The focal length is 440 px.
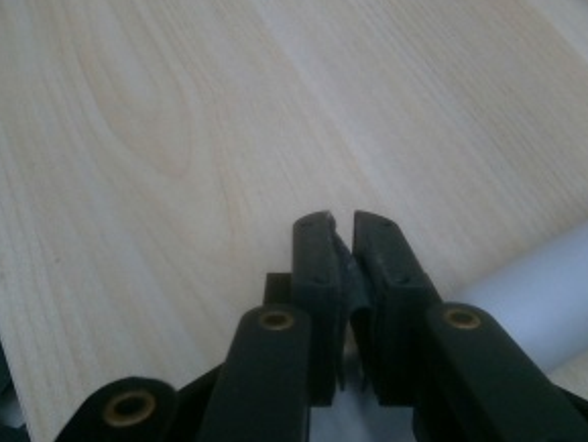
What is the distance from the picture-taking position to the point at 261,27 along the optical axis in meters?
0.151

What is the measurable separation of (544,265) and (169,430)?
7.9 centimetres

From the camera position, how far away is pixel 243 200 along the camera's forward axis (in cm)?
13.1

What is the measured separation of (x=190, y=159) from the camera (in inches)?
5.37

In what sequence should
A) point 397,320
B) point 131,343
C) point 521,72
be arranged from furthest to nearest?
point 521,72 → point 131,343 → point 397,320

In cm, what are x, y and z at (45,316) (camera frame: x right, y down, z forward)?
(-6.9, 2.7, 12.3)

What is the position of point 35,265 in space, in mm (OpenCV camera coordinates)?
(-74, 13, 128)

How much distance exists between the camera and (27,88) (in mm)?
148

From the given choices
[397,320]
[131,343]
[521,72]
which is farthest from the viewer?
[521,72]

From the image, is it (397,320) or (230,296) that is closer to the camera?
(397,320)

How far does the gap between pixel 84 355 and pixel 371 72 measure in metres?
0.120

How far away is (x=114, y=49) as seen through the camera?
0.151 m

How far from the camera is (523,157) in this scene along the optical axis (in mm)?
131

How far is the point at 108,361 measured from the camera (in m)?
0.119

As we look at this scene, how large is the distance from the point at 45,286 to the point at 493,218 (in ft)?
0.424

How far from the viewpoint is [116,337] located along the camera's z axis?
0.121m

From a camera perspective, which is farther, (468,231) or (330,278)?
(468,231)

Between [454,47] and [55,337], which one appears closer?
[55,337]

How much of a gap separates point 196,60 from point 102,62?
3.2 centimetres

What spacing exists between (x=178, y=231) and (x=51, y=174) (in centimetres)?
4.5

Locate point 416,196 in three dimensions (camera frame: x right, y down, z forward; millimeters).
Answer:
(36, -7, 129)

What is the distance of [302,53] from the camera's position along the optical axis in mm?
147

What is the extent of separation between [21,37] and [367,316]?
0.508 ft
